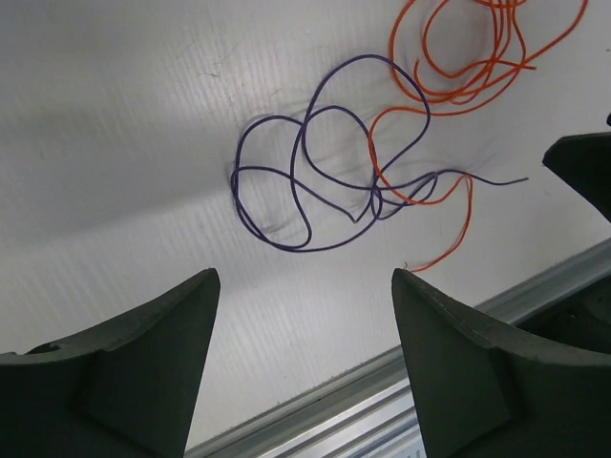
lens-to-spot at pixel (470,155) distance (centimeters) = 25.3
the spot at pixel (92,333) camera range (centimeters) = 8.8
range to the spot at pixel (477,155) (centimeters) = 25.6
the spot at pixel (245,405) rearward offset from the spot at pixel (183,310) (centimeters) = 14.7
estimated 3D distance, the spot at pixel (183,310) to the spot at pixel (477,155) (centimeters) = 22.9
